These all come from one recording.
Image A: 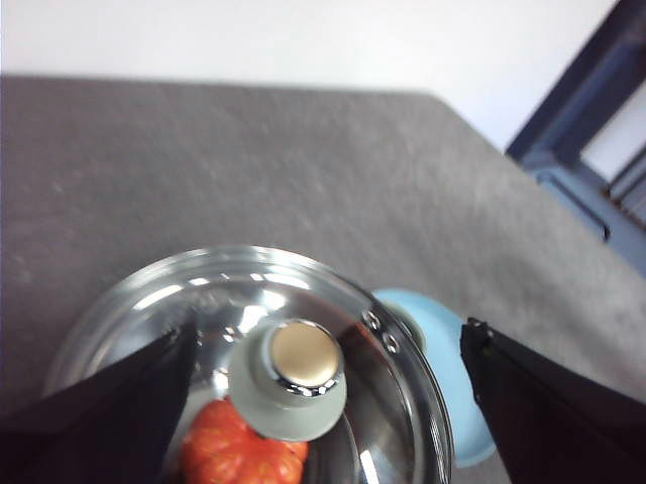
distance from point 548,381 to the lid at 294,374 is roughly 15.9 cm
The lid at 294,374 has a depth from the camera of 23.4 cm.
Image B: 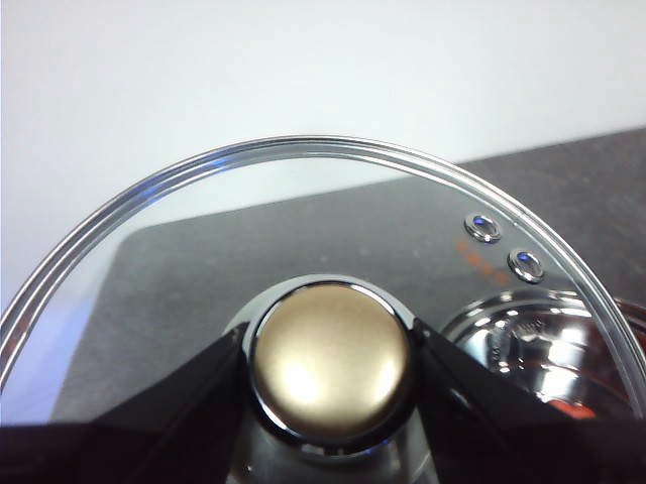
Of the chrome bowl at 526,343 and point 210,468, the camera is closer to point 210,468.
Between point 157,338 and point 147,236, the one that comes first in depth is point 157,338.
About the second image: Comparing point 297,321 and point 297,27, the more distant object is point 297,27.
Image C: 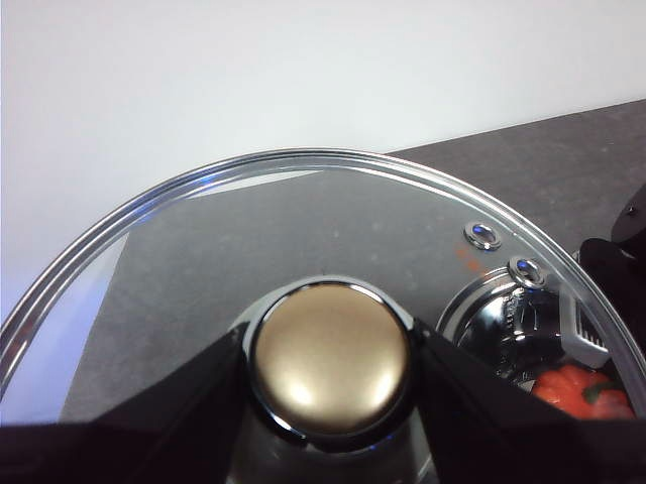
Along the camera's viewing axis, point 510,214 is 20.8 cm out.
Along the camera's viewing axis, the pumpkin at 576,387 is 35.9 cm out.
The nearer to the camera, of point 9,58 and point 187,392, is point 187,392.
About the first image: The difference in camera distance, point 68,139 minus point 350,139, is -29.2 cm.
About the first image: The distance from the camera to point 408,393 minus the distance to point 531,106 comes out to -120.0 cm.
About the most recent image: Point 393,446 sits 11.1 cm from the camera.
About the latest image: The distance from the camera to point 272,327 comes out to 11.0 cm.
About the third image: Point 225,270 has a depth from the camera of 69.0 cm.
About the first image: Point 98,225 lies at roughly 50.0 cm from the camera.
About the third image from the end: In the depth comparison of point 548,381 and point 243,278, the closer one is point 548,381.
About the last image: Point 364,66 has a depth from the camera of 77.8 cm.
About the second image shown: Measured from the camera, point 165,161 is 78.9 cm away.
